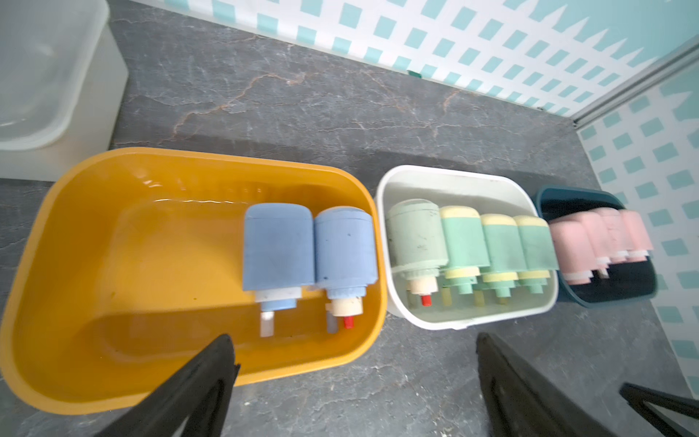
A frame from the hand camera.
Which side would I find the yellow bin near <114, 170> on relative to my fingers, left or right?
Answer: For the yellow bin near <114, 170>, it's left.
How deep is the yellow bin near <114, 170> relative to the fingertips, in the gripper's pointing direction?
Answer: The yellow bin near <114, 170> is 0.120 m ahead.
